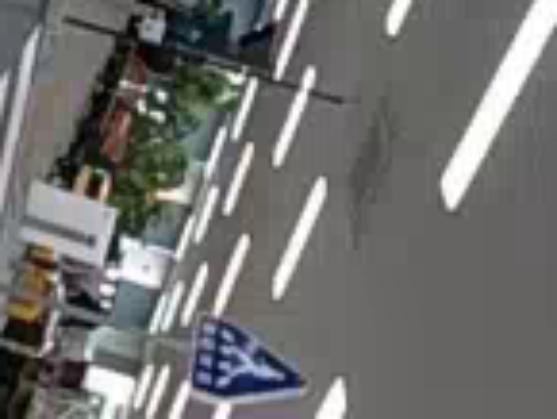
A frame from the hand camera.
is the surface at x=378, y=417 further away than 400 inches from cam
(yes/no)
no

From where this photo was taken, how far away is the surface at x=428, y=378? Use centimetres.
Roughly 440.3 centimetres.

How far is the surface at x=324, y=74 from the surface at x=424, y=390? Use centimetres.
497.2 centimetres or so.

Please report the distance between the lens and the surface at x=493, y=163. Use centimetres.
That's 432.2 centimetres.

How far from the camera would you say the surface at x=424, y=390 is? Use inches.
Roughly 174.6 inches from the viewpoint.

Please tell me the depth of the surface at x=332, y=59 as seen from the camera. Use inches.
About 340.5 inches.

